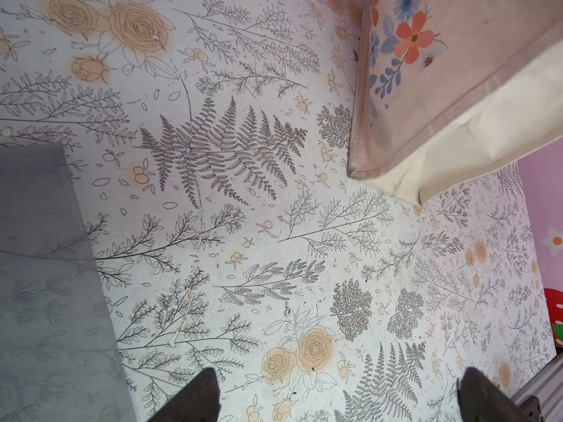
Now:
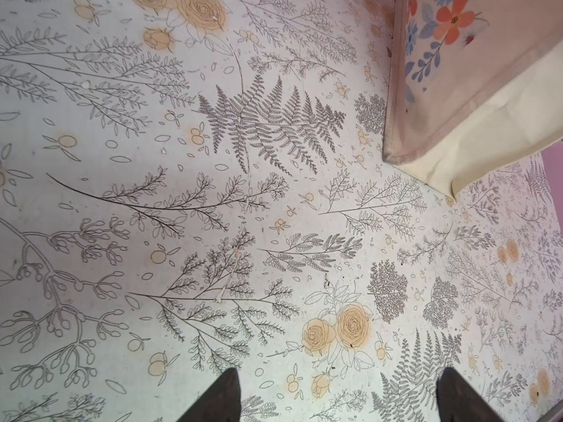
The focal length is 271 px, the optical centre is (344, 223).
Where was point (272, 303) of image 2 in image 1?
[230, 339]
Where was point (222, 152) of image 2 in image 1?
[170, 189]
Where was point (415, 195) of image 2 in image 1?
[382, 208]
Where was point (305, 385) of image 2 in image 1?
[266, 414]
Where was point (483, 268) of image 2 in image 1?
[450, 274]
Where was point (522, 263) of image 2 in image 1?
[490, 263]
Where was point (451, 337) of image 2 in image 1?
[415, 346]
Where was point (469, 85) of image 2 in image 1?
[428, 109]
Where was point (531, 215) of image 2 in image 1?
[501, 213]
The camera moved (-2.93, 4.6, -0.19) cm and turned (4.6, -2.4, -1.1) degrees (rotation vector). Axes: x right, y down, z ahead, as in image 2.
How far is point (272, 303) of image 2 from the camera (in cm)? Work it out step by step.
In image 1: (230, 339)
Lens distortion: small, but non-square pixels can throw off triangulation
Estimated depth ≈ 22.7 cm
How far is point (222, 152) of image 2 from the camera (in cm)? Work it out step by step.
In image 1: (170, 189)
Lens distortion: small
Corrected for the turn = (170, 189) rotated by (-4.6, 2.4, 1.1) degrees = (187, 208)
Parallax in y = 208 - 152 = 56 px
Pixels from centre = 208 - 223 = -15 px
Depth = (focal length · move down - pixels from centre · move ahead) / parallax = (271 · 4.6 - (-15) · (-0.19)) / 56 = (1246.6 - 2.85) / 56 = 1243.75 / 56 = 22.2 cm
